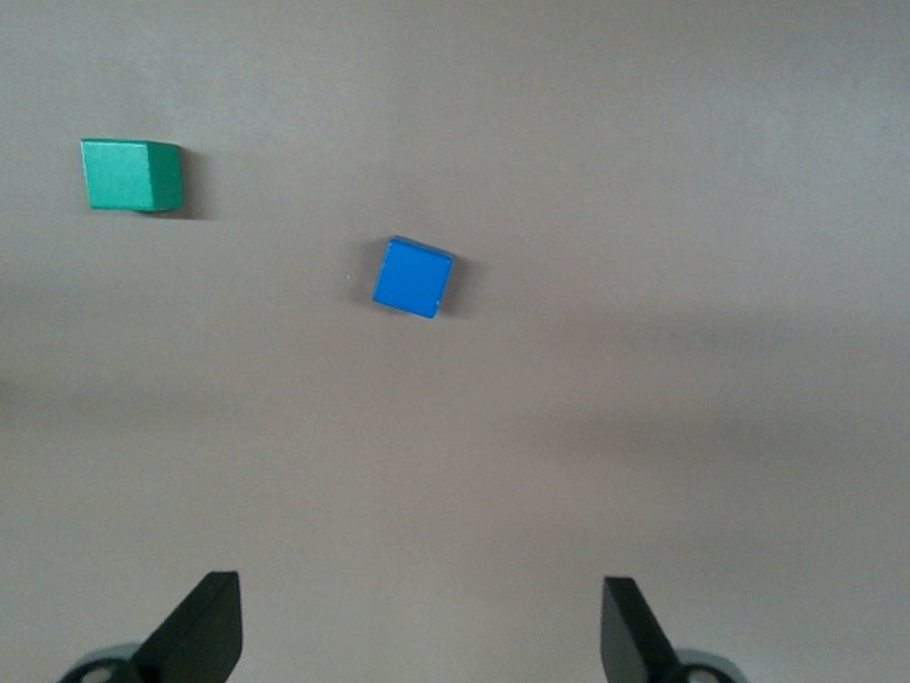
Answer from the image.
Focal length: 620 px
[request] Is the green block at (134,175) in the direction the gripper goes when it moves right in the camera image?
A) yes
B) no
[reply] B
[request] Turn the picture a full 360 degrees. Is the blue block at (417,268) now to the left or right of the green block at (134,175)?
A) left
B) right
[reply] B
